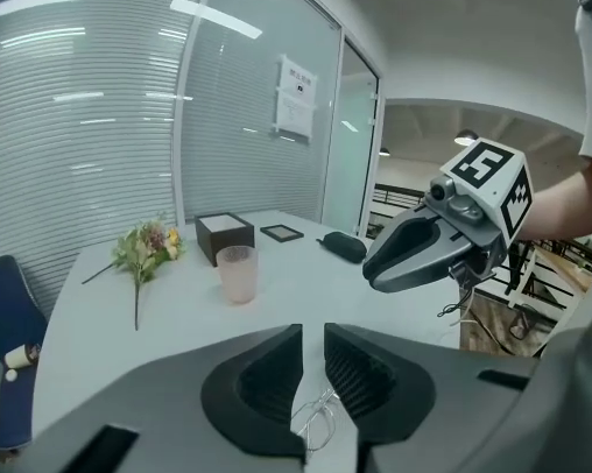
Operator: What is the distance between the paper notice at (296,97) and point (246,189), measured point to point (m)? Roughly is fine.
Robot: roughly 0.69 m
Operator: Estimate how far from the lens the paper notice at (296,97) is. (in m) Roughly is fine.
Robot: roughly 0.97 m
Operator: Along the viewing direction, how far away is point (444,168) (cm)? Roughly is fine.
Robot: roughly 15 cm
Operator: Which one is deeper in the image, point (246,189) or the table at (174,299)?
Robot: point (246,189)
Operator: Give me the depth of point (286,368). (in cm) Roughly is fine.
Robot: roughly 8 cm
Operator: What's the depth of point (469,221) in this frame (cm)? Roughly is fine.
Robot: roughly 12 cm
